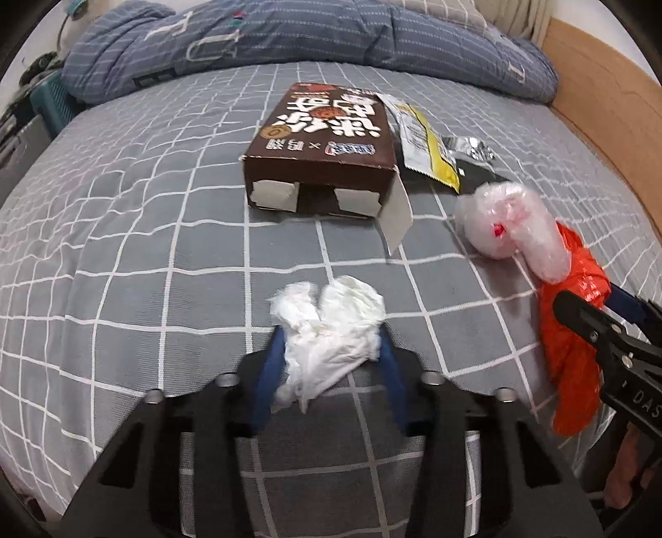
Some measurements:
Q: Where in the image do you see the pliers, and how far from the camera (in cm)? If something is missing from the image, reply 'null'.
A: null
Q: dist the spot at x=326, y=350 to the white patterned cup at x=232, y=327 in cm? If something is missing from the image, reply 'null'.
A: null
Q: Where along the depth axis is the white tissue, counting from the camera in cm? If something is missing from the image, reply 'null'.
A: 10.7
